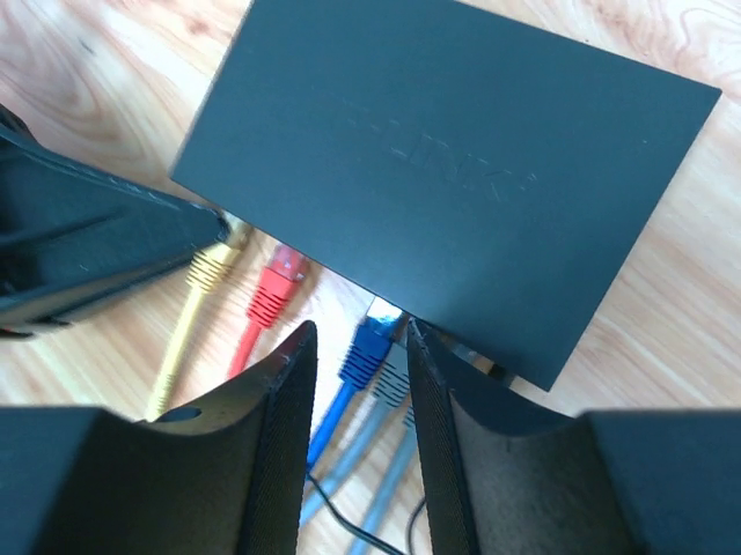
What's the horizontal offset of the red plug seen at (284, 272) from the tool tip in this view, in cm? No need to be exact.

3 centimeters left

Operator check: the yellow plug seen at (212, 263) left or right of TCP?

Left

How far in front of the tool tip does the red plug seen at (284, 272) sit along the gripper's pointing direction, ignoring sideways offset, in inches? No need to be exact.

Roughly 1 inch

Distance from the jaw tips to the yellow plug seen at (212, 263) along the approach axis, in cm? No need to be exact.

Roughly 4 centimeters

